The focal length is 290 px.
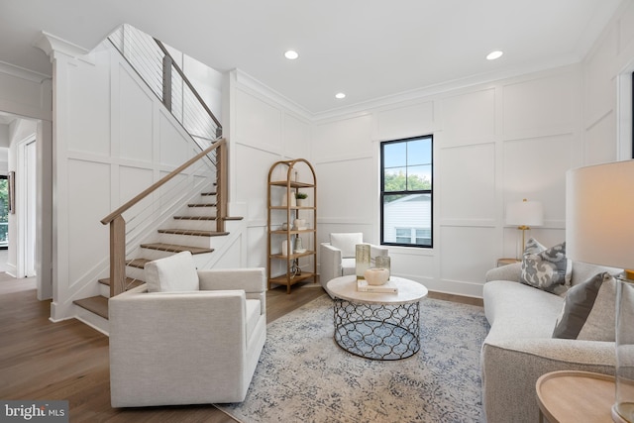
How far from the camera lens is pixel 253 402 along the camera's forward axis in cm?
164

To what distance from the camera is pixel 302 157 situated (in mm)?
4812

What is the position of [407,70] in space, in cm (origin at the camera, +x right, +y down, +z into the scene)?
(109, -169, 344)

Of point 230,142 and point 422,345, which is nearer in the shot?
point 422,345

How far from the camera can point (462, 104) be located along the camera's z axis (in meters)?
3.72

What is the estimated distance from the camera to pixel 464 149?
12.1ft

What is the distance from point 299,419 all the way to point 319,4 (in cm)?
292

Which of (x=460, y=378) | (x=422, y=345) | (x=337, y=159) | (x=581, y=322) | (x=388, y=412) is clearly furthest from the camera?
(x=337, y=159)

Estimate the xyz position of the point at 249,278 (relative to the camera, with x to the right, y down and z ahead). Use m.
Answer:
(-0.54, 0.54, 2.28)

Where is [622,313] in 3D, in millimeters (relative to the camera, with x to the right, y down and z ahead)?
(867, 290, 812)

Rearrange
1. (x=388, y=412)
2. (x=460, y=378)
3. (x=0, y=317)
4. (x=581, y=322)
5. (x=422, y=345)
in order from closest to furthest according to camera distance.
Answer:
1. (x=581, y=322)
2. (x=388, y=412)
3. (x=460, y=378)
4. (x=422, y=345)
5. (x=0, y=317)

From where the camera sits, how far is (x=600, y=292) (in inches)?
48.8

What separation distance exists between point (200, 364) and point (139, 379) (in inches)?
13.1

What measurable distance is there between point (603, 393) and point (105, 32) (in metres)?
4.09

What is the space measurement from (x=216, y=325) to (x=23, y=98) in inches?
151

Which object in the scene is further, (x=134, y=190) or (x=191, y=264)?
(x=134, y=190)

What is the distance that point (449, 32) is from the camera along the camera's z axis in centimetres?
268

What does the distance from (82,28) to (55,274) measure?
2352 millimetres

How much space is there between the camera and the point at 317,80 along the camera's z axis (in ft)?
12.1

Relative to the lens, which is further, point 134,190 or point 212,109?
point 212,109

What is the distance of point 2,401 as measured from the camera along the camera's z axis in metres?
1.65

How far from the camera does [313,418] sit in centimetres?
152

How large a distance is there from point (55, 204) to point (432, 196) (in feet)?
14.2
